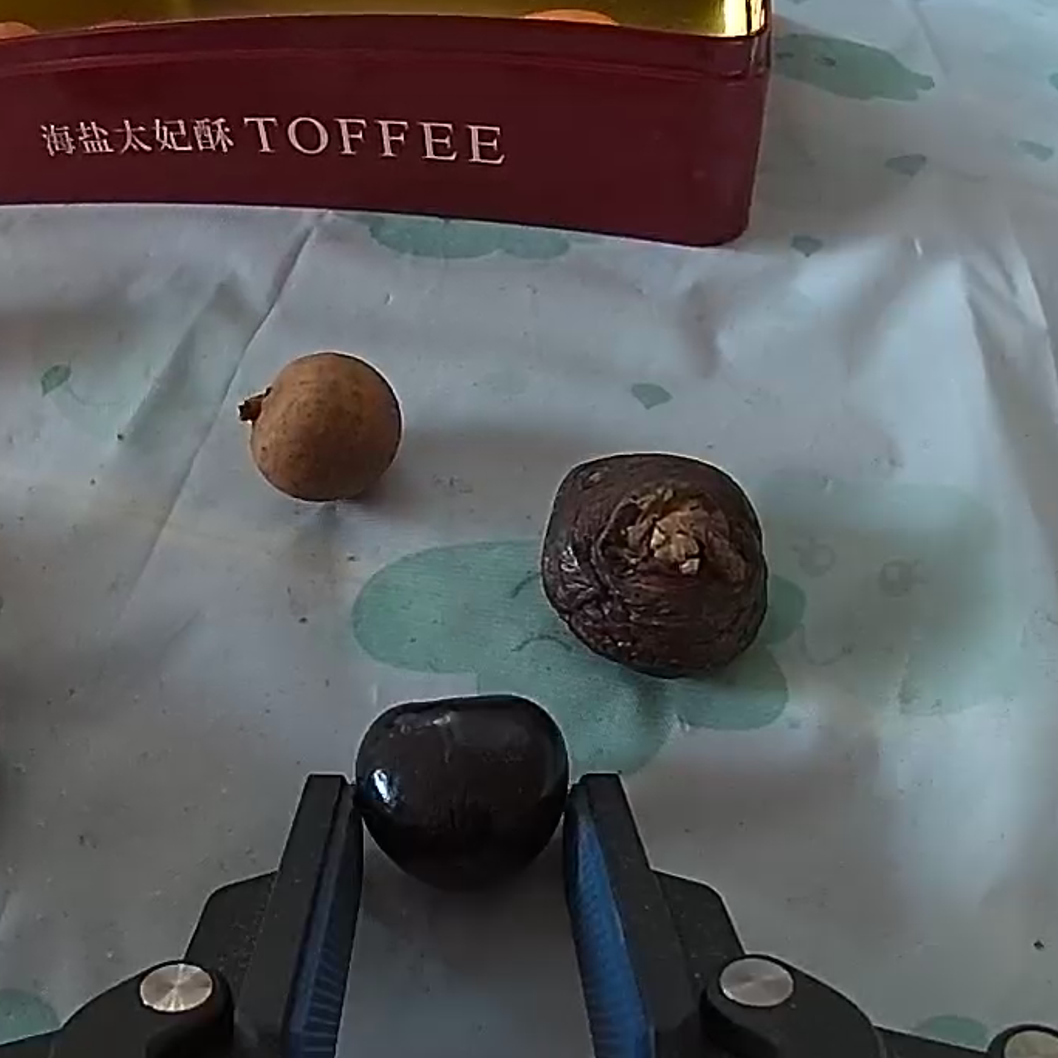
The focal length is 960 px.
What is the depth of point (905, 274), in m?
0.191
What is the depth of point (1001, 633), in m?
0.138
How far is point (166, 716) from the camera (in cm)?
14.2
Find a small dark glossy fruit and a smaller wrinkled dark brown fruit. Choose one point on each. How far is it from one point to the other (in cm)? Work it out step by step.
Small dark glossy fruit: at (458, 780), depth ≈ 11.3 cm
Smaller wrinkled dark brown fruit: at (656, 549), depth ≈ 13.1 cm
Gap across the image ≈ 3.9 cm
Depth gap = 13.1 - 11.3 = 1.8 cm
Straight-line distance = √(gap across the image² + depth gap²) = √(3.9² + 1.8²) = 4.3 cm
